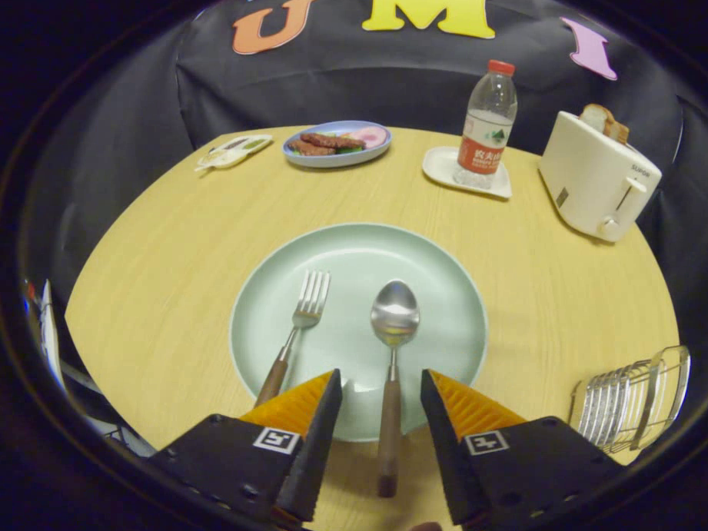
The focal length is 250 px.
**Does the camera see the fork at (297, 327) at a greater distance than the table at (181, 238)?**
No.

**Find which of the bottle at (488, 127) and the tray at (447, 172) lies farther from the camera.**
The tray.

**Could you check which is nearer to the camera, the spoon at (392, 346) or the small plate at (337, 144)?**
The spoon.

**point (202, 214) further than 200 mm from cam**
Yes.

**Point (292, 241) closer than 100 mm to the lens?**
No.

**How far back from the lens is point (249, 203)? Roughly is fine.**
340 mm.

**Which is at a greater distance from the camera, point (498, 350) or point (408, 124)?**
Point (408, 124).

